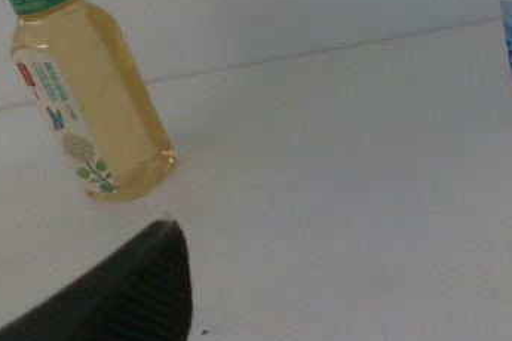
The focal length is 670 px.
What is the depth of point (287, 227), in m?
0.413
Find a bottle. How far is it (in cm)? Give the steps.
Location: (71, 60)
Edges: (25, 81), (121, 31)
Apparent size = √((121 − 25)² + (81 − 31)²) = 108 px
Real size ≈ 7.0 cm
Distance = focal length × real size / apparent size = 670 × 7.0 / 108 = 43.4 cm
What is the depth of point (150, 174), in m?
0.491
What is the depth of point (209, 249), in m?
0.412
